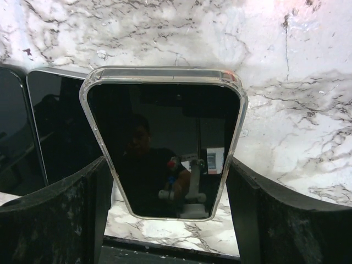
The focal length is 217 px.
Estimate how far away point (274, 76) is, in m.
0.159
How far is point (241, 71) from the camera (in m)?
0.160
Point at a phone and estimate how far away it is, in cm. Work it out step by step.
Location: (165, 127)
Edges: (97, 142), (236, 145)
Size in pixels = sqrt((236 - 97)^2 + (145 - 142)^2) = 139 px
Actual size ≈ 7.6 cm
Distance = focal length * actual size / size in pixels = 217 * 7.6 / 139 = 11.9 cm
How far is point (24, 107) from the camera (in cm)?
18.4
